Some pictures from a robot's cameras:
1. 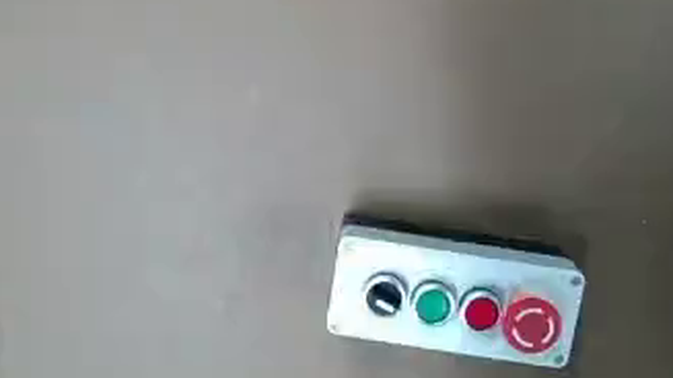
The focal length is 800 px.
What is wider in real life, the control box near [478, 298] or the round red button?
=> control box
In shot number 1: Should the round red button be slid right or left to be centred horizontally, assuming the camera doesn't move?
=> left
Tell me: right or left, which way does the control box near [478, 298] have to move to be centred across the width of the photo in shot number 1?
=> left
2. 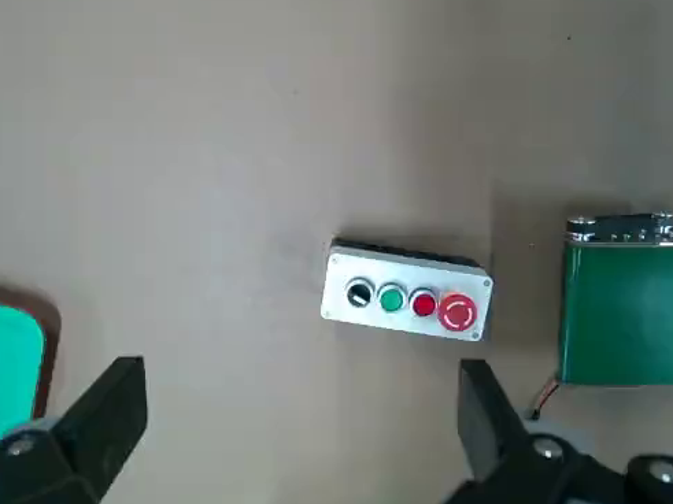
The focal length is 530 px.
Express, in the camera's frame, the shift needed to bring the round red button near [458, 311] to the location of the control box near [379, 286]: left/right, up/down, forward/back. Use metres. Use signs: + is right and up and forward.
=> (-0.078, 0.022, 0.017)
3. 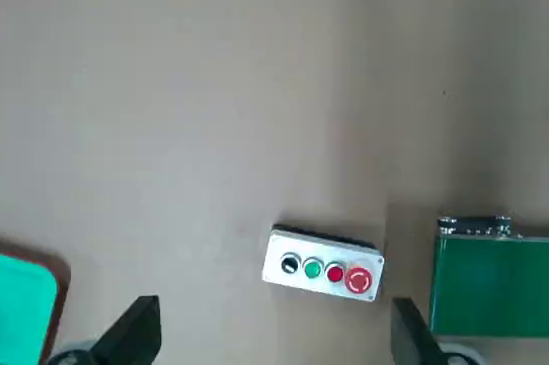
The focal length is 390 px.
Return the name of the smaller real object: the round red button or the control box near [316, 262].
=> round red button
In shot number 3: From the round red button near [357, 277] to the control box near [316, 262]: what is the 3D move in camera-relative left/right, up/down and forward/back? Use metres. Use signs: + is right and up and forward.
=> (-0.056, 0.019, 0.010)
